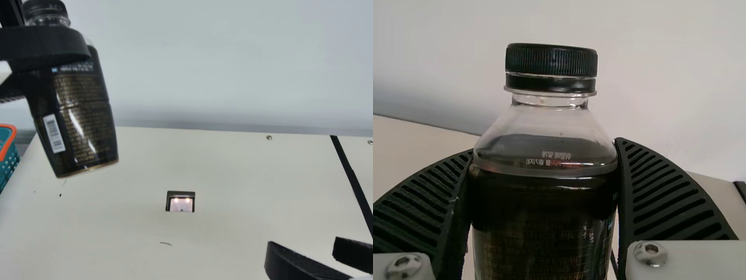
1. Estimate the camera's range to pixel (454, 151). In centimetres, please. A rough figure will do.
It's about 57 cm away.
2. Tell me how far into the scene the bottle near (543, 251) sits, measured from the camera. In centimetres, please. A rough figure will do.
10 cm, roughly.
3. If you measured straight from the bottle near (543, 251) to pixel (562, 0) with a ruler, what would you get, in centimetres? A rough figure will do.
47 cm
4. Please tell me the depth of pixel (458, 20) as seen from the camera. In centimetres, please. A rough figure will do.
Somewhere near 47 cm.
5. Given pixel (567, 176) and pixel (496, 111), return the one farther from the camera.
Pixel (496, 111).
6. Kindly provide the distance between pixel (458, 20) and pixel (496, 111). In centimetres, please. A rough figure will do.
Roughly 23 cm.
